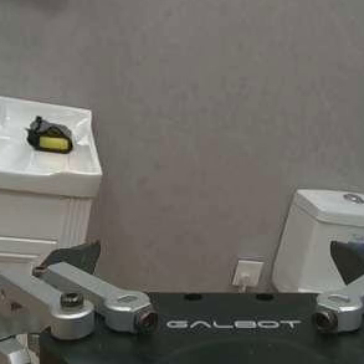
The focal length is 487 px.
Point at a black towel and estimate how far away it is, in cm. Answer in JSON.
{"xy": [51, 137], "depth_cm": 111.2}
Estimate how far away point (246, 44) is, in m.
1.393
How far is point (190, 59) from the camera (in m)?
1.364
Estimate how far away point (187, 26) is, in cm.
133.8
